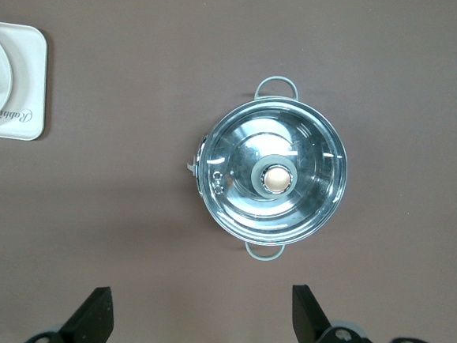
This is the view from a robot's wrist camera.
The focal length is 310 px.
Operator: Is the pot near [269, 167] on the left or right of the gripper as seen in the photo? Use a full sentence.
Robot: Relative to my fingers, the pot is on my right.
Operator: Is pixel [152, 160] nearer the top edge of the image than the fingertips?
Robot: Yes.
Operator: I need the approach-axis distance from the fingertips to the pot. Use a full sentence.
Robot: Projected onto the approach axis, the distance from the fingertips to the pot comes to 29.5 centimeters.
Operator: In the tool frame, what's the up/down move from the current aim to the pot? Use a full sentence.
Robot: In the wrist view, the vertical jog that puts the tool tip in line with the pot is 4.5 centimeters up.
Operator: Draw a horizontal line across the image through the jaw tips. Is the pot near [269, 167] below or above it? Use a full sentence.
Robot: In the image, the pot near [269, 167] is above the jaw tips.
